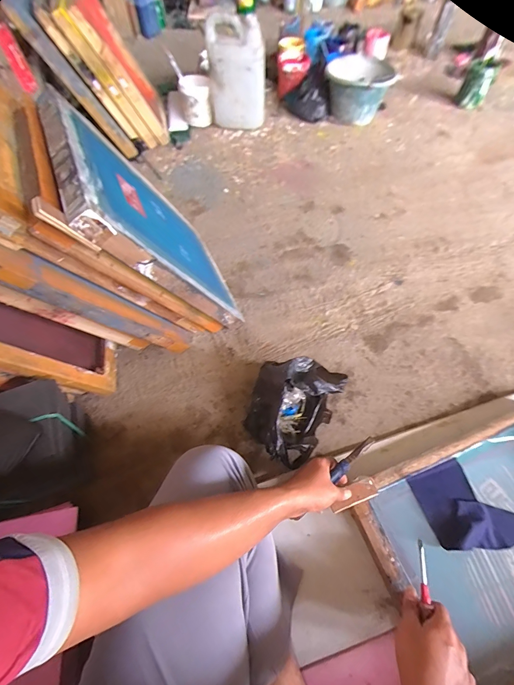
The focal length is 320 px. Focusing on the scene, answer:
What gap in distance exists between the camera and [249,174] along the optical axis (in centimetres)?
107.7

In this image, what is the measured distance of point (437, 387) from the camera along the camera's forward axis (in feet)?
2.352

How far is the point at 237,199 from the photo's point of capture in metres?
1.021

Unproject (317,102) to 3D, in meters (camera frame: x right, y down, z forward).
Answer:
(0.222, -0.884, 1.163)

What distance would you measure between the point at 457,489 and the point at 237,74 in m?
1.317

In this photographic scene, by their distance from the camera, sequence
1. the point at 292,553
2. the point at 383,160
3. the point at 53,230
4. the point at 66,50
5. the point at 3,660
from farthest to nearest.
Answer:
the point at 383,160, the point at 66,50, the point at 292,553, the point at 53,230, the point at 3,660

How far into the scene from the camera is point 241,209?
0.998 meters

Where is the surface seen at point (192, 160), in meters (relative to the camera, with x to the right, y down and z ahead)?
(-0.223, -0.631, 1.101)

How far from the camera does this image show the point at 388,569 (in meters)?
0.516

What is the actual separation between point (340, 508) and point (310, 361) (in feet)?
0.886

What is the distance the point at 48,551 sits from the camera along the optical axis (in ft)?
0.926

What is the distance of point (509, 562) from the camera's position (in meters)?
0.543

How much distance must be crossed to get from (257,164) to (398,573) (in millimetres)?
1184

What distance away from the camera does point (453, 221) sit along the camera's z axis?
967 mm

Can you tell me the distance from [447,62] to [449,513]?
1.795 meters

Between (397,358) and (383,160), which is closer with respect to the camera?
(397,358)

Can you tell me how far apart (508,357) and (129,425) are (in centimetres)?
87.7

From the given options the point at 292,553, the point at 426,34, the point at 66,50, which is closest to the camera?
the point at 292,553

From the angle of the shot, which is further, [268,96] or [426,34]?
[426,34]

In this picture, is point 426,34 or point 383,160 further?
point 426,34

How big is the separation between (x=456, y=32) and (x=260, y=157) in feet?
4.126

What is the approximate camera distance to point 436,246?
0.918 meters

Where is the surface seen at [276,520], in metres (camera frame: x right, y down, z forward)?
(0.028, 0.255, 0.453)
